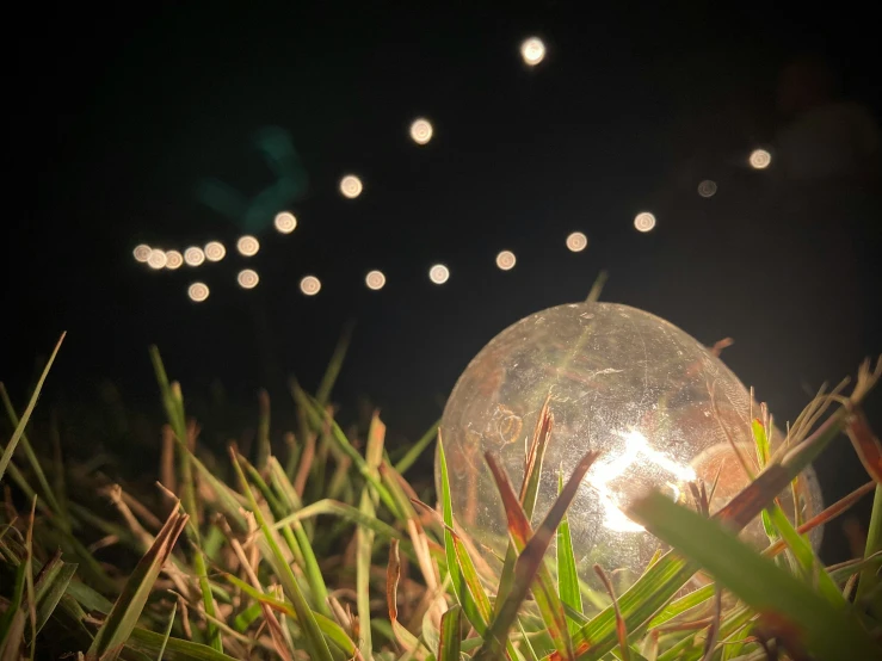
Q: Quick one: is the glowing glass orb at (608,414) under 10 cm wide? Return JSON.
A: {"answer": true}
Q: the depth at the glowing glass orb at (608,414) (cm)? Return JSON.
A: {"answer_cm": 9.6}
